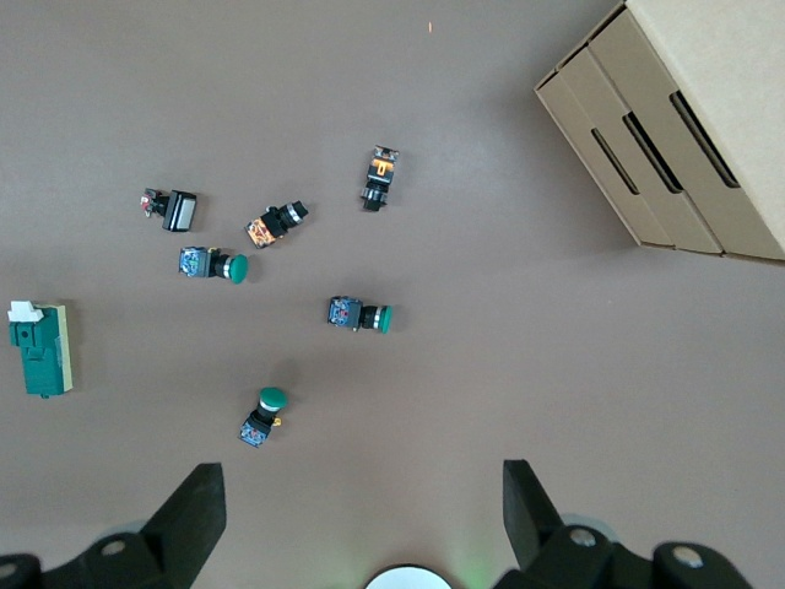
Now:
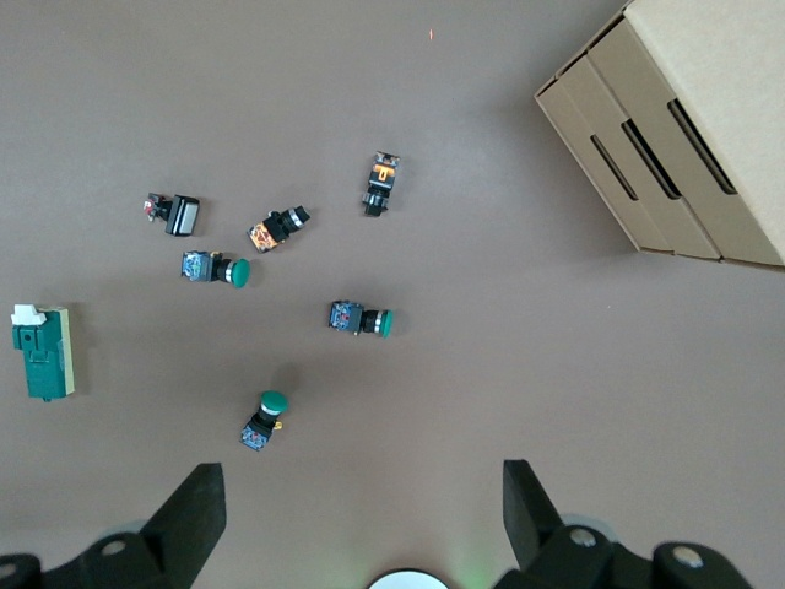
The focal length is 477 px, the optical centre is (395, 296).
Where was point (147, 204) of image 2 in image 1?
[144, 199]
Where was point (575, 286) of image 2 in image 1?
[576, 281]
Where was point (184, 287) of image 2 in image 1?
[182, 283]
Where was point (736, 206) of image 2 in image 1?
[739, 200]
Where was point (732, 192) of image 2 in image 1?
[735, 185]
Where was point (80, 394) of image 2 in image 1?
[78, 391]
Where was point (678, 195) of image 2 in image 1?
[680, 189]
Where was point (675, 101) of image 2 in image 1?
[677, 93]
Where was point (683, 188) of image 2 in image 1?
[685, 181]
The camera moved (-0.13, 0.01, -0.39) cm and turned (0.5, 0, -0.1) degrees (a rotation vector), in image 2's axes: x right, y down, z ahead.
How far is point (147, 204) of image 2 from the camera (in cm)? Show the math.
Match in image 1: (144, 199)
Lens distortion: small
With the camera's turn undone = (144, 199) rotated by (-0.5, 0, 0.1) degrees = (145, 203)
Disparity in x = 145 − 147 = -2 px, too small to triangulate
Depth ≈ 59.8 cm
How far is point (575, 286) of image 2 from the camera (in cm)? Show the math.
Match in image 1: (576, 281)
Lens distortion: small
With the camera's turn undone = (576, 281) rotated by (-0.5, 0, 0.1) degrees = (576, 285)
Disparity in x = 576 − 575 = 1 px, too small to triangulate
Depth ≈ 62.3 cm
